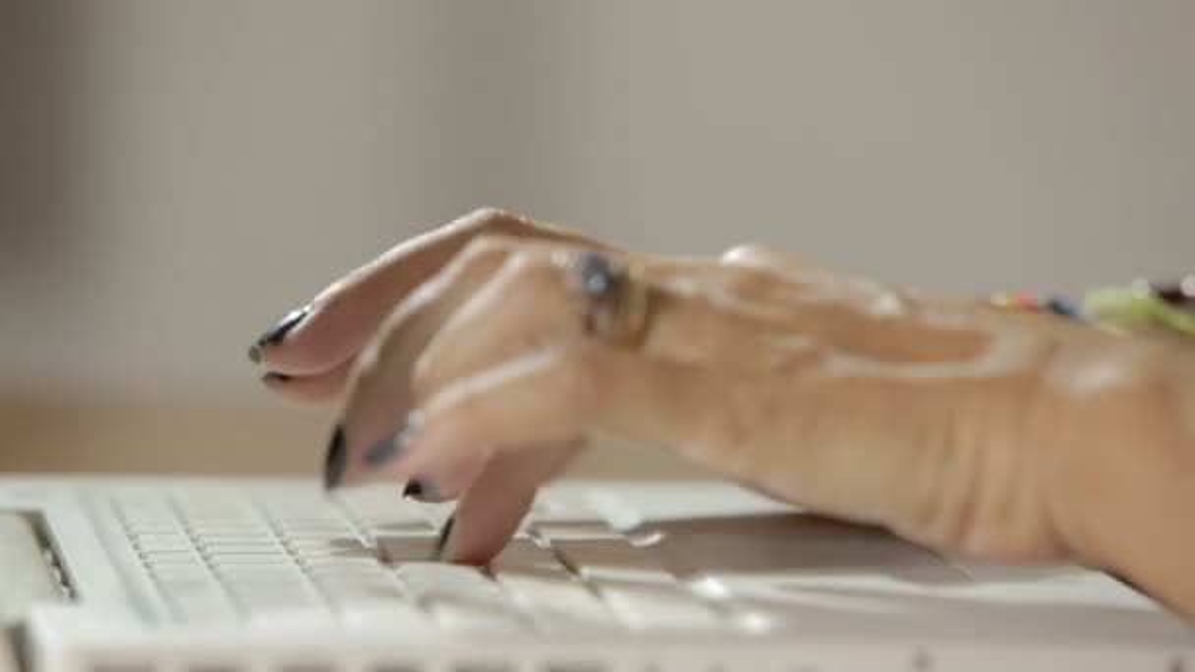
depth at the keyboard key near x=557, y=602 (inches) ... 22.4
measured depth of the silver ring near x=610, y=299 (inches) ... 22.4
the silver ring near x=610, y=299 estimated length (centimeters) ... 1.9
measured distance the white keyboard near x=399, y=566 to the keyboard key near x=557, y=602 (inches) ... 2.1
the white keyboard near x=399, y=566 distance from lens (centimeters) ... 61.3
